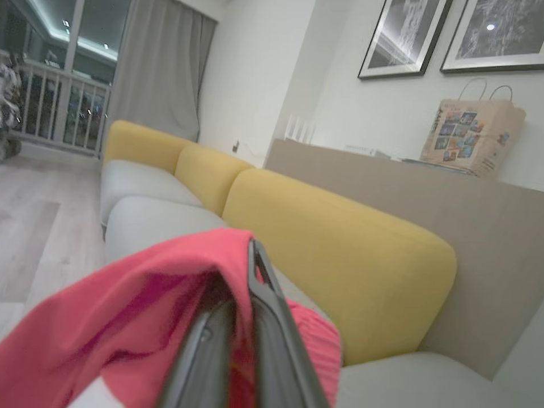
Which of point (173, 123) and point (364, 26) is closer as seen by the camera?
point (364, 26)

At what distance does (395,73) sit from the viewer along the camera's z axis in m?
1.67

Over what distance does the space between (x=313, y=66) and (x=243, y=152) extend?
2.687 ft

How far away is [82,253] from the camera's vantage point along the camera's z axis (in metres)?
1.39

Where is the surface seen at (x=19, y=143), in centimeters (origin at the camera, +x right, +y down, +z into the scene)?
(-263.5, -64.0, 266.9)

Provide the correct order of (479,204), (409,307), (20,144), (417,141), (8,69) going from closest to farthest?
(409,307), (479,204), (417,141), (8,69), (20,144)

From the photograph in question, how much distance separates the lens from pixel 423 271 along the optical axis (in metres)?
0.77

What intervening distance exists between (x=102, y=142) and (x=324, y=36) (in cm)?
277.0

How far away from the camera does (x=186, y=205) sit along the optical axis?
150.5 cm

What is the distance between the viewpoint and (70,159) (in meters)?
3.13

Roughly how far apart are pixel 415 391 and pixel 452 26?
5.353 feet

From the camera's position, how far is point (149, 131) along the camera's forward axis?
8.377 ft

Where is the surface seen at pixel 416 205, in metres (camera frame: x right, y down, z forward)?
(0.509, 0.008, 1.069)

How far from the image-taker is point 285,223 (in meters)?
1.20

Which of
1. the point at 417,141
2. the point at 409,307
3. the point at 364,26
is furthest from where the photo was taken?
the point at 364,26

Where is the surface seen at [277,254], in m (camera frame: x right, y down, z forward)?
(0.021, 0.212, 1.188)

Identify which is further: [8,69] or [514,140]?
[8,69]

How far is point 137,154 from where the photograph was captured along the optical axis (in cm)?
252.7

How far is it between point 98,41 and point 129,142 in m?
1.70

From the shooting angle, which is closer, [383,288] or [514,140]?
[383,288]

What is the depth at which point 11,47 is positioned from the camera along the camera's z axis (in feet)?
8.85

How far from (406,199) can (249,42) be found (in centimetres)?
227.3

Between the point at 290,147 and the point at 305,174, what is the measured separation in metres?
0.25
